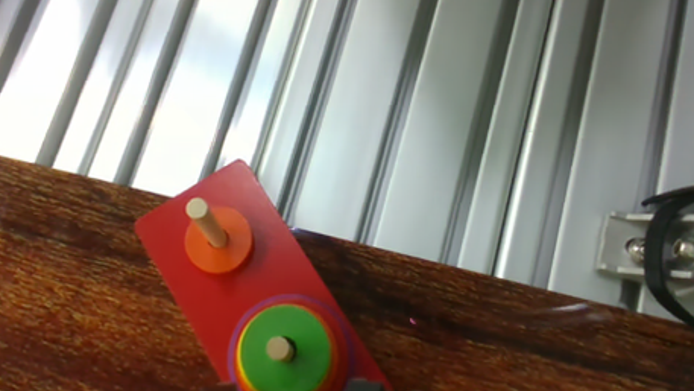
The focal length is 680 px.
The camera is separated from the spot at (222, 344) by 0.29 m.
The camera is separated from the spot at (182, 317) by 0.31 m.
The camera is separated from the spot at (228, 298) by 0.30 m.
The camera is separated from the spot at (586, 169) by 0.33 m.
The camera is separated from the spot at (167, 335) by 0.30 m.
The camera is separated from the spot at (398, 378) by 0.30 m.
